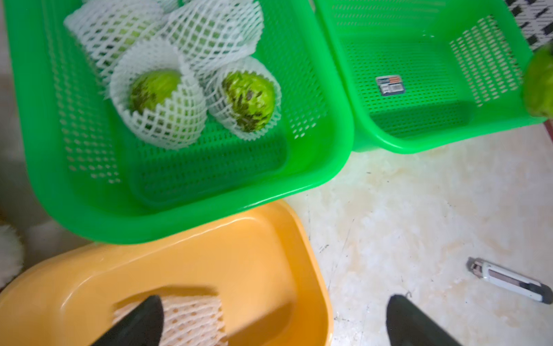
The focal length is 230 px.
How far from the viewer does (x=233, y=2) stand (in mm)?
232

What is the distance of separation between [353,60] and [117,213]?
1.289ft

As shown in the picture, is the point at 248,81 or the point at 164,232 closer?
the point at 164,232

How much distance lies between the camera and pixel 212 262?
0.828ft

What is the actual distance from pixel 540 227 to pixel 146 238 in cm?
63.3

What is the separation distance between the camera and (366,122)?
246mm

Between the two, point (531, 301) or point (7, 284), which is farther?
point (531, 301)

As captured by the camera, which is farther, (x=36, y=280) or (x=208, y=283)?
(x=208, y=283)

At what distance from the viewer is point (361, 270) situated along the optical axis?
0.303 metres

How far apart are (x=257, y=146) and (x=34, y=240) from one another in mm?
243

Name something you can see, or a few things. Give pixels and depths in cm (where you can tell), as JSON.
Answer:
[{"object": "sleeved custard apples", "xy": [161, 95], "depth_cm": 20.4}, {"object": "foam net", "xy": [198, 334]}]

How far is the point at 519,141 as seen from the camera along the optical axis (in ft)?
1.557

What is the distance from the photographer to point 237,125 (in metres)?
0.263

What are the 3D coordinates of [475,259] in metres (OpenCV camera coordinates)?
(0.310, 0.127, 0.361)

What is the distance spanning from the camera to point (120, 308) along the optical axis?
21.8 cm

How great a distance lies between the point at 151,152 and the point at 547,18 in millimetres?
843

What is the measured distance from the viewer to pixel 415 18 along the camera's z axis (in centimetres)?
42.2

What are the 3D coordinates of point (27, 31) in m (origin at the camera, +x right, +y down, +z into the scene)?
(-0.190, -0.101, 0.176)
